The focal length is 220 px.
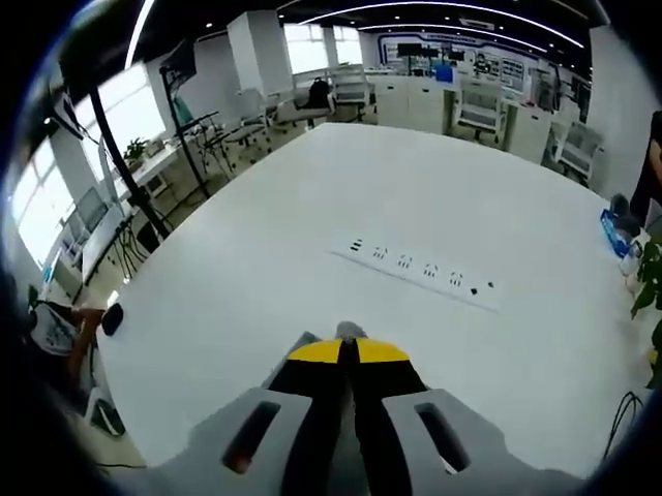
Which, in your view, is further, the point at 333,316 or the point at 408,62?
the point at 408,62

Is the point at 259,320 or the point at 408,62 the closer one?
the point at 259,320

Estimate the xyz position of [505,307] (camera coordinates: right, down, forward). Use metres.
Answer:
(0.239, 0.098, 0.245)

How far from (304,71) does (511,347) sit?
3466mm

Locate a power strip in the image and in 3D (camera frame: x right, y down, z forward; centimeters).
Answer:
(424,274), at (12.3, 5.0, 31.0)

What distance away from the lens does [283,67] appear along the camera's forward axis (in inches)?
138.21

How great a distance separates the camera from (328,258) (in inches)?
14.03

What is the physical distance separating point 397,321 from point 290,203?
1.138ft

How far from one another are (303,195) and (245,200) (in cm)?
16.3

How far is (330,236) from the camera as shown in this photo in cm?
39.2

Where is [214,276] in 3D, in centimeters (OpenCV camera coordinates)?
(-24.4, 6.8, 36.0)

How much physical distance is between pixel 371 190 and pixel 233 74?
5078mm

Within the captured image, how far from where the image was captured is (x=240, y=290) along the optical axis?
1.090 ft

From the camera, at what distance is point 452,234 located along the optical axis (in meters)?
0.356

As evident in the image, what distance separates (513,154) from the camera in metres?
1.705

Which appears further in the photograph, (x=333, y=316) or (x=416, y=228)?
(x=416, y=228)

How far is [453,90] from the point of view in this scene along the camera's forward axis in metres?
1.753

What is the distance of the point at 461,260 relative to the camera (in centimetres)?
31.5
